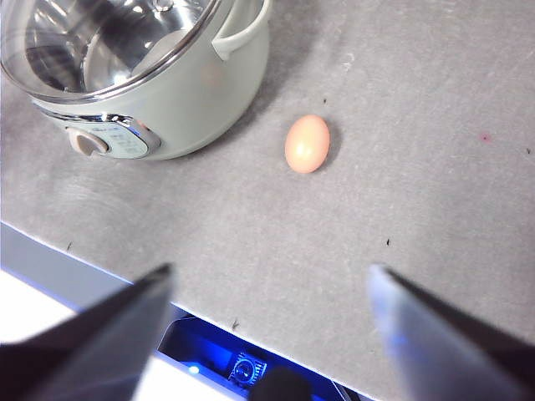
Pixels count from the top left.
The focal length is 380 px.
Looking down the gripper's axis, the fingertips are behind the lid by 0.350 m.
Measured at the fingertips, my distance to the egg is 0.243 m.
In the left-right direction, the pot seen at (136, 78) is displaced from the claw by 0.108 m left.
In the plane perpendicular to the gripper's axis, the tool must move to align with the lid by 0.231 m left and 0.075 m up.
The lateral shift required before the jaws line up with the knob seen at (84, 142) is 0.176 m left.
The knob seen at (84, 142) lies at roughly 0.353 m from the camera.
